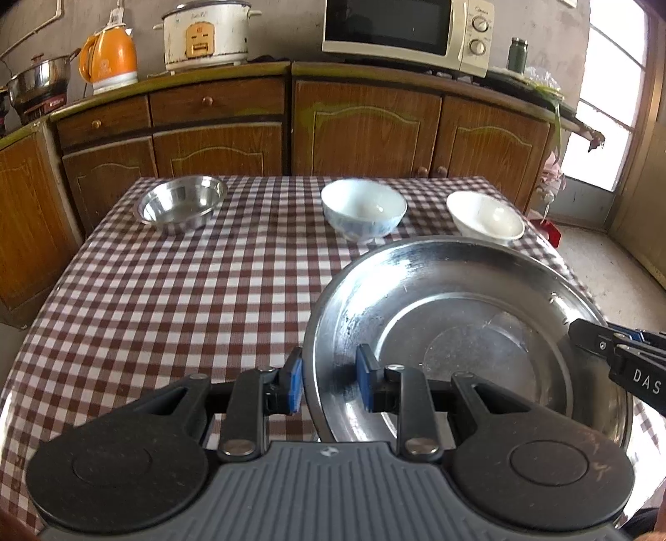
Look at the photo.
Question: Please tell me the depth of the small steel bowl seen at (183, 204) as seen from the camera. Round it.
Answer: 20 in

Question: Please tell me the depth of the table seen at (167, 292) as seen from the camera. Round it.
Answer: 15 in

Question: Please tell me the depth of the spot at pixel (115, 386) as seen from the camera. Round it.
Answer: 10 in

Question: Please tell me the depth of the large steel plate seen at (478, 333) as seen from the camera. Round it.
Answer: 7 in

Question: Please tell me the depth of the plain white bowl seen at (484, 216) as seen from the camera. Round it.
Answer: 21 in

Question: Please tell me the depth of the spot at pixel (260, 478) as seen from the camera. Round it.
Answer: 2 in

